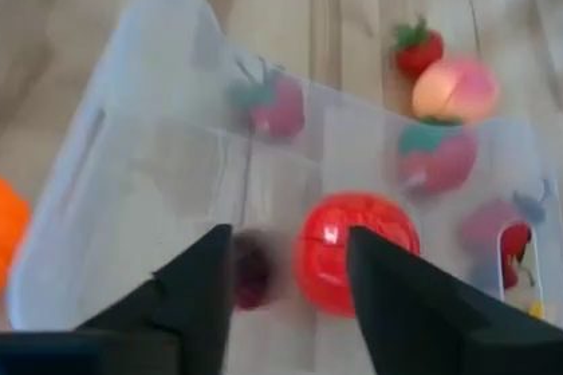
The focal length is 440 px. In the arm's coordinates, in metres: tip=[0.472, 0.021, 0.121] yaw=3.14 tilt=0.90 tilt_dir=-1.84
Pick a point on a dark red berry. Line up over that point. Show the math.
Dark red berry: pixel (251, 273)
Where the gripper would land: (200, 319)
Error right in the image ≈ 0.023 m
Error up in the image ≈ 0.021 m
Image right, in the arm's axes = (cos(yaw), sin(yaw)) = (cos(3.14), sin(3.14)) = (-1.000, 0.002)
Image up, in the arm's axes = (-sin(yaw), cos(yaw)) = (-0.002, -1.000)
Move = error right * image right + error up * image up = 0.023 * (-1.000, 0.002) + 0.021 * (-0.002, -1.000) = (-0.023, -0.021) m
Target = tip + move = (0.472, 0.021) + (-0.023, -0.021) = (0.449, 0.000) m
Length of the move = sqrt((-0.023)^2 + (-0.021)^2) = 0.031 m
Lined up before the move (within 0.02 m)? 0.031 >= 0.02, so no
